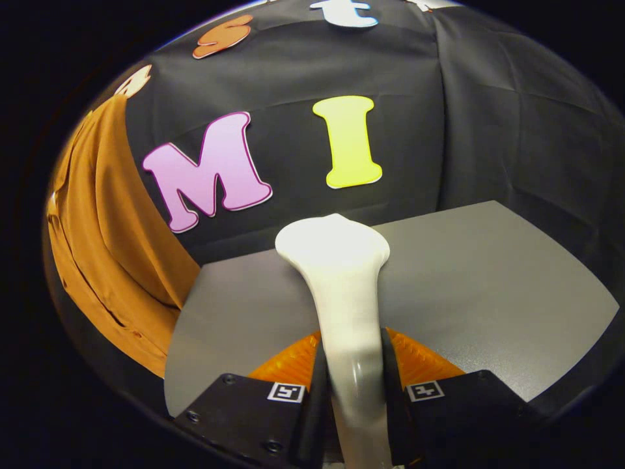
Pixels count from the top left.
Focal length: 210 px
[request] Please tell me whether the flat grey table at [489, 287] or the black cloth wall at [508, 117] is farther from the camera.
[reply] black cloth wall
[request] Please report how much more distance separates the camera from the point at [275, 144] than from the point at [513, 273]. Measure in meters. Just the number.
[reply] 0.421
[request] Please report the distance between the lens and the point at [232, 330]. Measure in meters. Just the number.
[reply] 0.174
